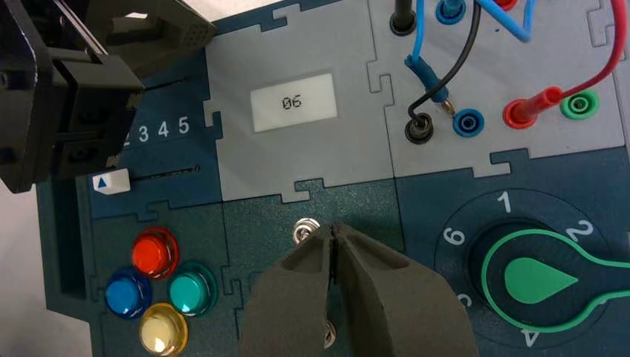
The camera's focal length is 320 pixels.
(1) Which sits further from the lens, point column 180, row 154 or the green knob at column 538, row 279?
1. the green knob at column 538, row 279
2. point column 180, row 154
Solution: 2
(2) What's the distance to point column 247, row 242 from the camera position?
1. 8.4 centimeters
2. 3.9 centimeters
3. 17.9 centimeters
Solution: 3
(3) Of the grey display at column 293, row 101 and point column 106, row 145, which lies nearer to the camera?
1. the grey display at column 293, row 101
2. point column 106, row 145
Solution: 2
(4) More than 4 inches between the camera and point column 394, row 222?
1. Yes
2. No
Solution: 1
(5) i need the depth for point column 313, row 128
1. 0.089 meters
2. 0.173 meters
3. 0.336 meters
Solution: 2
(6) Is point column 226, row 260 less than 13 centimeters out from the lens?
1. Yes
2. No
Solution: 2
